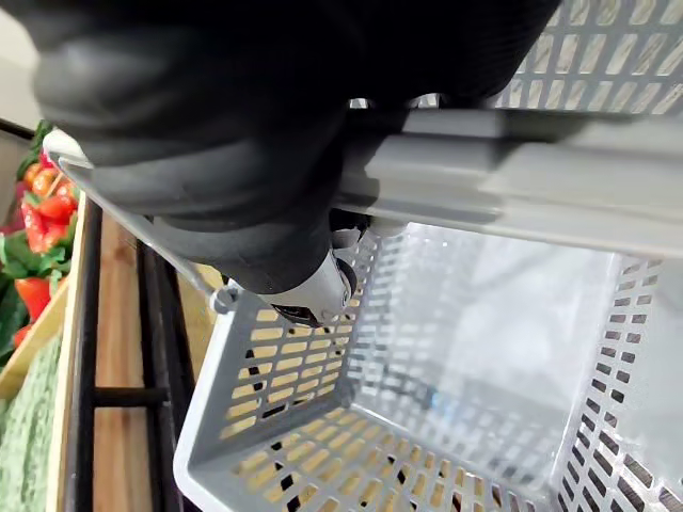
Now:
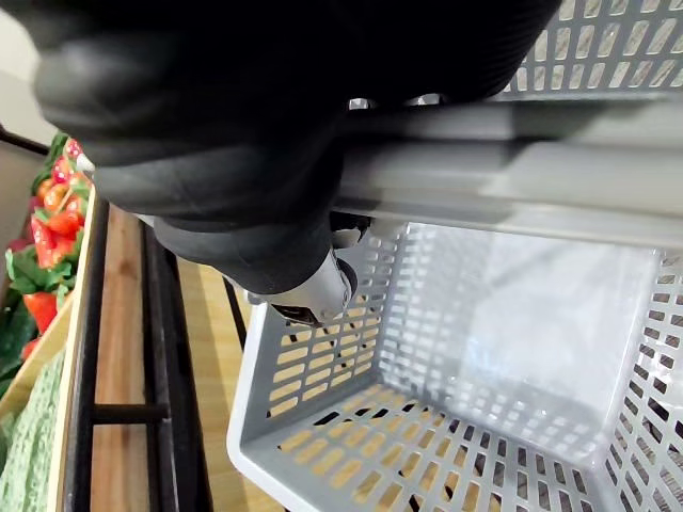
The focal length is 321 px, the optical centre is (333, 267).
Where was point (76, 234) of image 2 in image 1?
[69, 218]
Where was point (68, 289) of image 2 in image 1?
[62, 274]
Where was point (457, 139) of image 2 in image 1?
on the gripper
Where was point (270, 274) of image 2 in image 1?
on the gripper
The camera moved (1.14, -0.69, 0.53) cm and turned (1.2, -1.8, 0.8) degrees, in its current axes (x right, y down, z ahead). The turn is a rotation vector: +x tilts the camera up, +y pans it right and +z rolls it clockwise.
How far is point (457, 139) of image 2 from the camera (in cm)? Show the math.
Match in image 1: it moves with the camera, so can't triangulate
Estimated depth ≈ 6.5 cm
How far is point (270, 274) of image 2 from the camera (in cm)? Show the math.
Match in image 1: it moves with the camera, so can't triangulate
Estimated depth ≈ 7.7 cm
